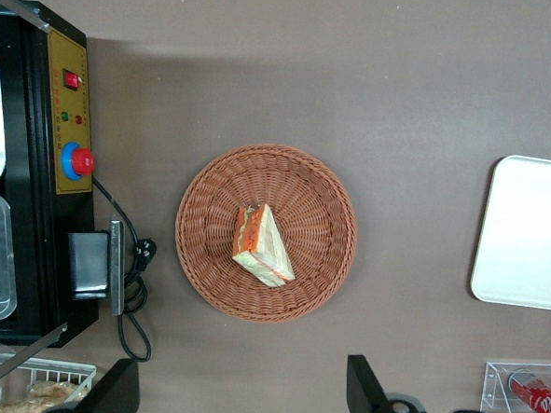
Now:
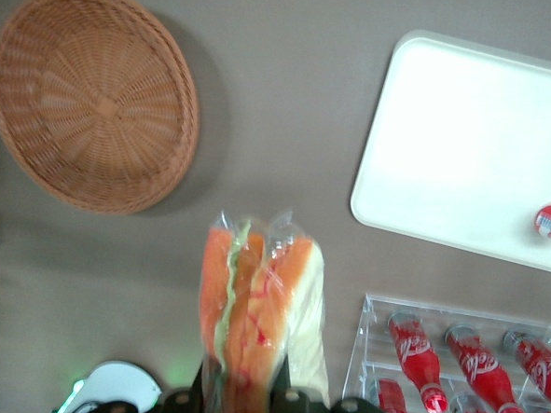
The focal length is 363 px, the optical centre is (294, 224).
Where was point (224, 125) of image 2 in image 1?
[362, 234]
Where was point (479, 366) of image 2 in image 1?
out of view
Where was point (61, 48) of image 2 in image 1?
[226, 187]
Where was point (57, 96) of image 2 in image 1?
[221, 225]
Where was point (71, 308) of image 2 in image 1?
[217, 412]
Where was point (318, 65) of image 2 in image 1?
[435, 181]
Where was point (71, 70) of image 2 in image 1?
[236, 203]
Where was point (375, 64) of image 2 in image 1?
[479, 176]
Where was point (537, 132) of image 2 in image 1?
out of view
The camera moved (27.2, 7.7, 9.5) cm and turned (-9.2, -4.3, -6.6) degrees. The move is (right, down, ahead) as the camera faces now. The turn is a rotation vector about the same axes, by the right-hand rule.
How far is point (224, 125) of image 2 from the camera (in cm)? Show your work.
In image 1: (362, 234)
Lens distortion: small
With the camera's turn undone = (362, 234) rotated by (9.2, 4.3, 6.6) degrees = (393, 185)
Shift in x = 393 - 224 = 169 px
Pixels from centre = 393 - 294 = 99 px
Depth = (focal length * move right - pixels from centre * move ahead) / shift = (363 * 27.2 - 99 * 9.5) / 169 = (9873.6 - 940.5) / 169 = 8933.1 / 169 = 52.9 cm
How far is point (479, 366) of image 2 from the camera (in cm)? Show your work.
In image 1: out of view, so can't triangulate
Estimated depth ≈ 50.6 cm
